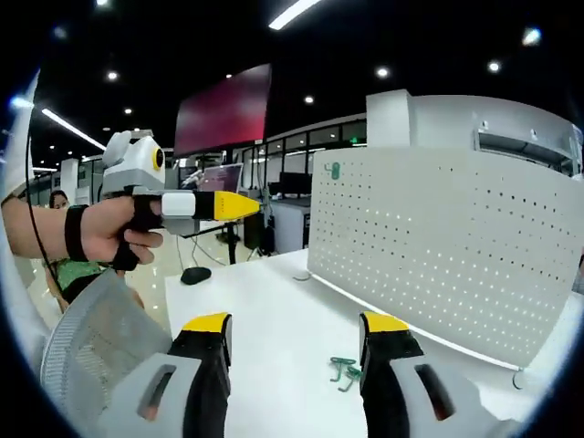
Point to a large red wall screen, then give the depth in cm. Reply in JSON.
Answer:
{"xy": [223, 110], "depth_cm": 65.9}

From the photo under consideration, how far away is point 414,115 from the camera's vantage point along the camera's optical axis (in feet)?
6.879

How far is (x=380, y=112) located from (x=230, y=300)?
2.994 metres

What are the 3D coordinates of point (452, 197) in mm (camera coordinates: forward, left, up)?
(250, -272, 49)

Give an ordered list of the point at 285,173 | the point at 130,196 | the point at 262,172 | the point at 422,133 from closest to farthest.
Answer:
the point at 130,196 → the point at 422,133 → the point at 285,173 → the point at 262,172

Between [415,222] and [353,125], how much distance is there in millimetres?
3989

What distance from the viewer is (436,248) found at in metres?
0.283

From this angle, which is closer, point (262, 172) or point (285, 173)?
point (285, 173)

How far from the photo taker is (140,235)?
0.497ft

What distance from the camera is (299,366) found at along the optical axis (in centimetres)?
25.6

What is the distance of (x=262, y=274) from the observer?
58.2 cm

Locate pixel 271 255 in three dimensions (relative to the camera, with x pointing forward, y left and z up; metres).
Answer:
(2.783, 0.346, -0.429)

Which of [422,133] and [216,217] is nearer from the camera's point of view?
[216,217]

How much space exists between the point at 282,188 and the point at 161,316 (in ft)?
8.160

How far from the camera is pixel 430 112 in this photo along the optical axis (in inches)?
74.54

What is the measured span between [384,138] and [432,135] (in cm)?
73.2

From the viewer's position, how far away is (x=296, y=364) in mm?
260

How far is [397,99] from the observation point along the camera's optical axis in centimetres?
203.1
